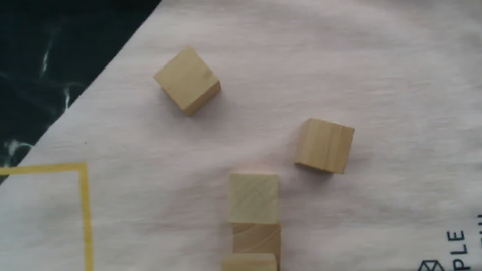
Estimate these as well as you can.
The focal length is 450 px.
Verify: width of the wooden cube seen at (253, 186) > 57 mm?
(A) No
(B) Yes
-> (A) No
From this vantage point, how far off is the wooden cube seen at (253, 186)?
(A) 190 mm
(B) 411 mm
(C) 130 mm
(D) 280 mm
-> (D) 280 mm
